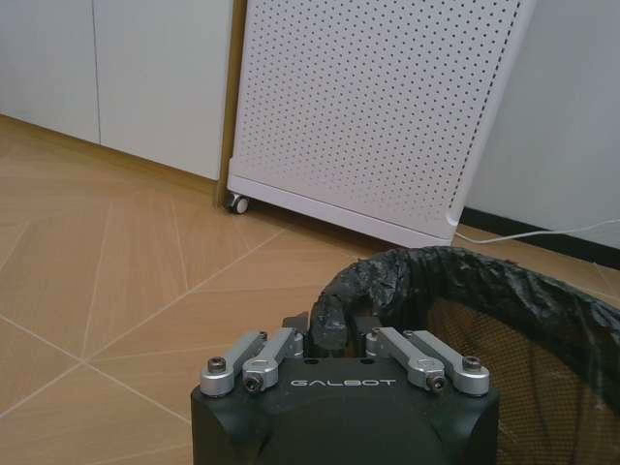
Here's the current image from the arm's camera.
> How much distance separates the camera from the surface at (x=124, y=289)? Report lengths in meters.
That's 0.628 m.
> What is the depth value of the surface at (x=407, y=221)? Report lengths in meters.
The surface at (x=407, y=221) sits about 0.825 m away.
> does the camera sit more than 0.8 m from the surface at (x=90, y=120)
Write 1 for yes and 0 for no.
1
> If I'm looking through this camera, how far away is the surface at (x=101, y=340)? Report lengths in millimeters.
516 mm.
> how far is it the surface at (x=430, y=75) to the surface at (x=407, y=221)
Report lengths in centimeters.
Around 29.3 cm, point to point.
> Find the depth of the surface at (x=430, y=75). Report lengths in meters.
Around 0.717 m.
